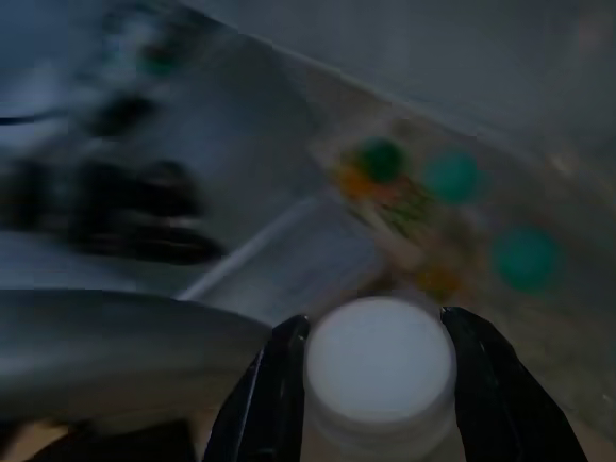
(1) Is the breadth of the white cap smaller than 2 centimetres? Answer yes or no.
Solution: No
